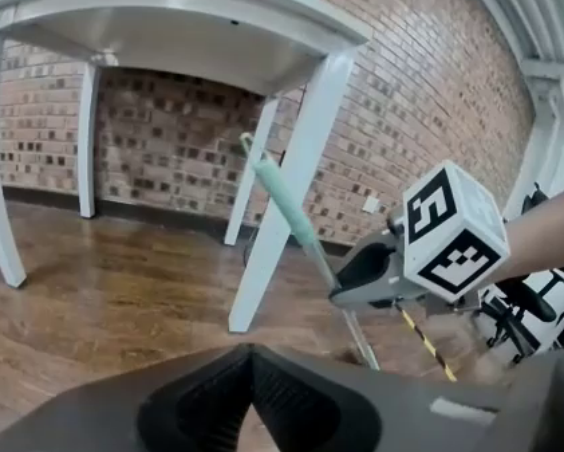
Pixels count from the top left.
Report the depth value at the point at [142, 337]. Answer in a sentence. It's about 402 millimetres away.
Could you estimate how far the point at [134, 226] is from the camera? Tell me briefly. Looks like 823 millimetres.
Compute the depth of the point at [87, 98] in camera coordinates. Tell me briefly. Close to 522 millimetres.
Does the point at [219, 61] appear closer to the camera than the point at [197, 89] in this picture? Yes
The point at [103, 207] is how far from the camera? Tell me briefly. Roughly 776 millimetres from the viewpoint.
